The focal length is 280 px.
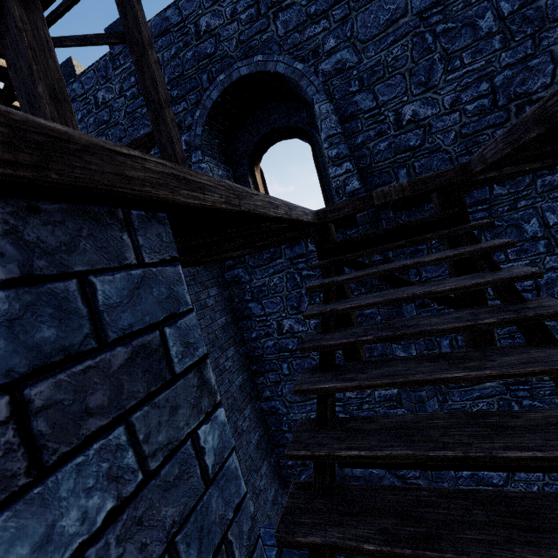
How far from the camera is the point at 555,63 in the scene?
445 cm

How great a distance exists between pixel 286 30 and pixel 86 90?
19.1 feet

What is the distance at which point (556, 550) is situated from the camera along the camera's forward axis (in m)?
1.06

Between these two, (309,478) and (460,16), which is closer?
(460,16)

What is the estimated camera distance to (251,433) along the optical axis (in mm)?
6664

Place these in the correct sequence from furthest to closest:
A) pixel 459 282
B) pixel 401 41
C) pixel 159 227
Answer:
1. pixel 401 41
2. pixel 459 282
3. pixel 159 227

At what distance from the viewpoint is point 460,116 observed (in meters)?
4.98

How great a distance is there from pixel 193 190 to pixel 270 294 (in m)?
5.75

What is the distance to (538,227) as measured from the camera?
4855 mm

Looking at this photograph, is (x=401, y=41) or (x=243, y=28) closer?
(x=401, y=41)

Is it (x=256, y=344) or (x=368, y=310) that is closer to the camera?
(x=368, y=310)

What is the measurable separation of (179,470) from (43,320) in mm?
572

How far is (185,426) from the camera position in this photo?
886 millimetres

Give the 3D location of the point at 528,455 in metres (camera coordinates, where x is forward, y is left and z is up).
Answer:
(1.27, -1.14, -0.80)

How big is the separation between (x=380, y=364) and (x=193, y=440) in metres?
1.51

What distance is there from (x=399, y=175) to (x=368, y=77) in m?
1.97

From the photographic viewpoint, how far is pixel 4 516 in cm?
48

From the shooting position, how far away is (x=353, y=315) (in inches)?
140

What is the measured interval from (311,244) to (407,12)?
448 centimetres

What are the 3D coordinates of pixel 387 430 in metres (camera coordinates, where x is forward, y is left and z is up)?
(1.66, -0.65, -0.90)

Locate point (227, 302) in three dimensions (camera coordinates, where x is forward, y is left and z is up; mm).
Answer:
(6992, 1278, -579)

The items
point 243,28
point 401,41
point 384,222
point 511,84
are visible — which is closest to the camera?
point 384,222

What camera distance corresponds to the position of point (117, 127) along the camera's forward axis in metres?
7.56
